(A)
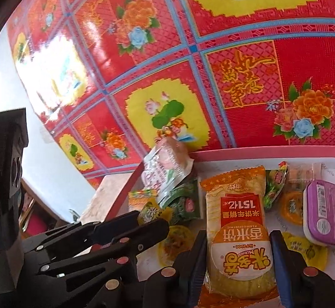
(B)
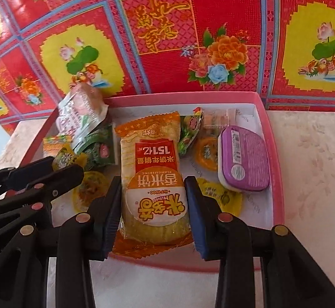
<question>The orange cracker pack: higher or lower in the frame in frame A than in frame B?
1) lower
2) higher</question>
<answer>1</answer>
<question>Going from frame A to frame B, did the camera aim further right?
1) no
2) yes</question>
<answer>2</answer>
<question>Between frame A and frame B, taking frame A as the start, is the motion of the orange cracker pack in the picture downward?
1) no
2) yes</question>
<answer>1</answer>
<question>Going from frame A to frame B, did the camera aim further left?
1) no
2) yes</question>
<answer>1</answer>
